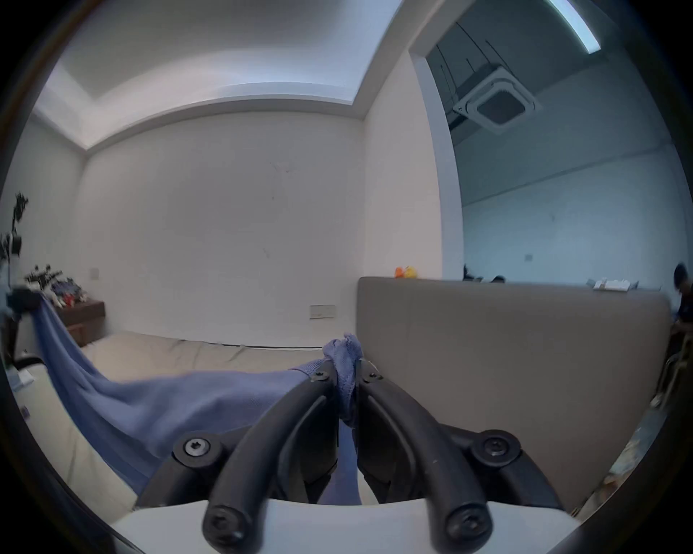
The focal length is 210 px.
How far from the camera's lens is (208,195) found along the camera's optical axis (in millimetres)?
1188

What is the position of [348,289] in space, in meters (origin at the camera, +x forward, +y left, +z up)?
(1.428, -0.013, -0.085)

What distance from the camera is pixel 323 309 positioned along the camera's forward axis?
1.392 m

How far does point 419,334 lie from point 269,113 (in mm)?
1908

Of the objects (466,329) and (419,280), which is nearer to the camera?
(466,329)

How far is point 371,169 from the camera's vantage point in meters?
1.318

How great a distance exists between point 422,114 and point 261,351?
5.417ft

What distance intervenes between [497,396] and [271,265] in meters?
1.341

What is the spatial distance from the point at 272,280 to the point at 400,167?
1.041 meters

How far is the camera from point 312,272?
54.05 inches

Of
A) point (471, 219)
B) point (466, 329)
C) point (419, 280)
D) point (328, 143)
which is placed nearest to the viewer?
point (466, 329)

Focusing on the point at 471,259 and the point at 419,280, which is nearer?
the point at 419,280

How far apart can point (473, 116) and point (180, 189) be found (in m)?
4.079

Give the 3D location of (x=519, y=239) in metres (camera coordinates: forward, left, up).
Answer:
(3.057, -3.409, 0.752)

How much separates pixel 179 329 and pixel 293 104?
1.922 meters

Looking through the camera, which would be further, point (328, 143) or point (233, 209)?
point (328, 143)

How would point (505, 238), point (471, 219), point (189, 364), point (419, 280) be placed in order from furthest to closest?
point (471, 219)
point (505, 238)
point (189, 364)
point (419, 280)

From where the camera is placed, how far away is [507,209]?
323.4cm

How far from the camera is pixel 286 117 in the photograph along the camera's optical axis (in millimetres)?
1303

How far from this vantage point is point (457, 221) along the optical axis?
0.678 meters

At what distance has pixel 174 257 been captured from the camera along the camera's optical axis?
1.127 metres

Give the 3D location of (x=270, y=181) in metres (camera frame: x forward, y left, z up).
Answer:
(1.297, 0.543, 0.682)

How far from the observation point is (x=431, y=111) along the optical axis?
665 mm
